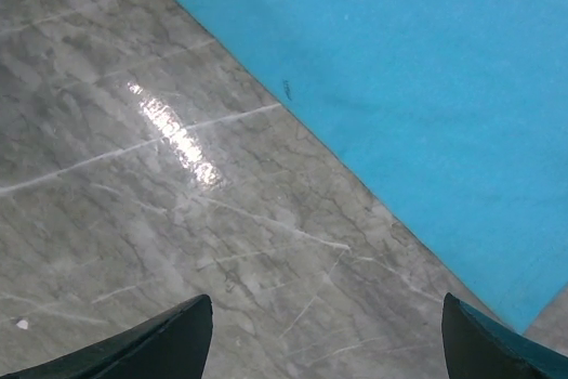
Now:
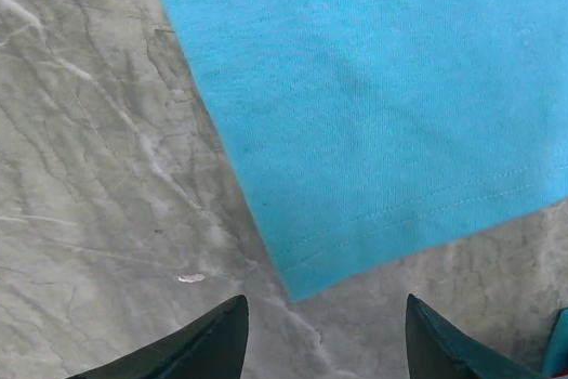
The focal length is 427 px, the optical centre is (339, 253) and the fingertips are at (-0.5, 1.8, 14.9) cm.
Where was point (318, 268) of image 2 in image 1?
[525, 306]
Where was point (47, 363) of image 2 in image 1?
out of view
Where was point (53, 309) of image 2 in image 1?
out of view
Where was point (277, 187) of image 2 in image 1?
[477, 269]
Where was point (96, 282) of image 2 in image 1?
[403, 369]
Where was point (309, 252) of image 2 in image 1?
[514, 298]
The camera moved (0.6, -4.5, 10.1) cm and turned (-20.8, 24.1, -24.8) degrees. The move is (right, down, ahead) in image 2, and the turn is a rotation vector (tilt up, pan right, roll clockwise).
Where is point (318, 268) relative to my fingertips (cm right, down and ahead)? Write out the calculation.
Match in image 1: (525, 306)
Lens distortion: small
Without the rotation = (525, 306) rotated by (20.8, -24.1, 24.8) degrees = (335, 184)
Disparity in y = 184 - 268 = -84 px
Pixels from centre = 184 - 253 = -69 px
Depth = (focal length * move down - pixels from centre * move ahead) / disparity = (427 * (-4.5) - (-69) * 10.1) / (-84) = (-1921.5 - (-696.9)) / (-84) = -1224.6 / (-84) = 14.6 cm
Right of the camera = (x - centre x) * depth / focal length = (318 - 339) * 14.6 / 427 = -0.7 cm
Down from the camera = (y - centre y) * depth / focal length = (268 - 253) * 14.6 / 427 = 0.5 cm
Offset = (right, down, depth) - fingertips = (-0.7, 0.5, 14.6) - (-0.5, 1.8, 14.9) = (-0.2, -1.3, -0.3) cm
Between the fingers? maybe
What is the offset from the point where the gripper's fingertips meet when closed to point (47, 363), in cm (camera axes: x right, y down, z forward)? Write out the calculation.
Match in image 1: out of view, so can't triangulate
Estimated depth ≈ 16.2 cm
Right of the camera ≈ -11.3 cm
Down from the camera ≈ 4.2 cm
Offset = (right, down, depth) - fingertips = (-11.3, 4.2, 16.2) - (-0.5, 1.8, 14.9) = (-10.8, 2.4, 1.3) cm
Between the fingers? no
